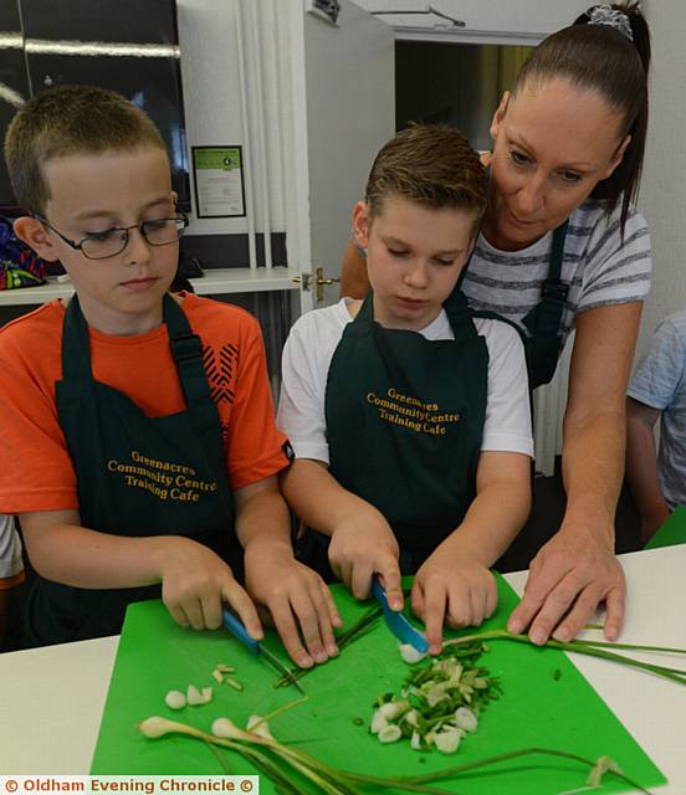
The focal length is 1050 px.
Tell me if the boy in white polo shirt at [411, 401] is nearer to the camera than 95 inches. Write 1 for yes and 0 for no.
1
what is distance between the black-rimmed eyeglasses at [122, 236] and the green apron at [136, 477]
Say it as you would aloud.
nine inches
In the actual world, the boy in white polo shirt at [411, 401] is how far from the knife with blue handle at [256, 646]? Say it as you would aloud.
thirteen inches
What's the depth of the green apron at [136, 477] in this frame? Say it as you would aloud.
thirty-eight inches
At what distance from the camera does the apron with printed logo at [407, 427] appear? Say it as you would aloud.
forty-one inches
Which is closer to where the photo was taken from, the knife with blue handle at [256, 646] or pixel [434, 157]?
the knife with blue handle at [256, 646]
How far is pixel [121, 185] located from the apron with printed logo at [407, 427]? Say it as you would aloud.
fourteen inches
